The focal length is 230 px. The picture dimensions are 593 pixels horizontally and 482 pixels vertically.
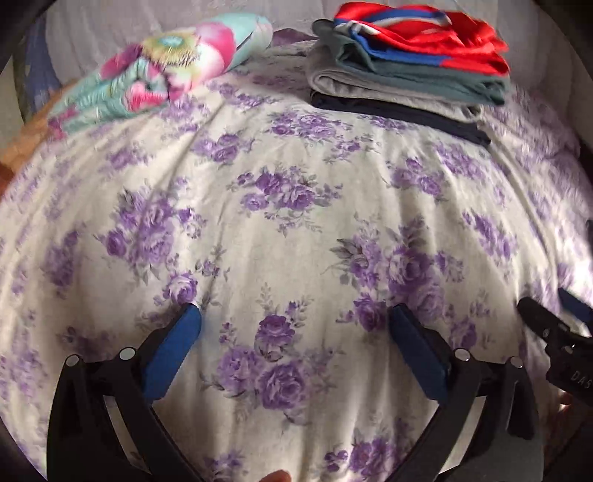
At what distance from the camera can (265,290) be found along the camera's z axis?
106 millimetres

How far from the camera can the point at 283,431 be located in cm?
6.9

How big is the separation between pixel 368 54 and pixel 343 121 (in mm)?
80

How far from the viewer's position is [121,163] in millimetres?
143

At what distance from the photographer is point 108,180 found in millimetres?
131

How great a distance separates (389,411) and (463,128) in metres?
0.317

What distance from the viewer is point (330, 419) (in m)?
0.072

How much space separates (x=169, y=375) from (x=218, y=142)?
173mm

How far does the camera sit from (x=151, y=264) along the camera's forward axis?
0.358 ft

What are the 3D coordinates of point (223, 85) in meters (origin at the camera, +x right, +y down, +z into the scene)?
(-0.102, -0.225, 0.256)

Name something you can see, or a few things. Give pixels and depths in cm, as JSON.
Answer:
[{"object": "folded flowered quilt", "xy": [159, 70], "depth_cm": 17.7}]

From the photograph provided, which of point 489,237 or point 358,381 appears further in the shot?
point 489,237

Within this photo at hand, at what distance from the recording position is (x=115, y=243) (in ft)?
0.367

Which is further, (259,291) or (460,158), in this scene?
(460,158)

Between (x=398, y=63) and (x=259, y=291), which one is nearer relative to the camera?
(x=259, y=291)

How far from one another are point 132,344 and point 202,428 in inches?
2.08

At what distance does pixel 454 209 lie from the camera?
0.442 feet

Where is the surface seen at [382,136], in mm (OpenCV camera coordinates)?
(83, -101, 188)
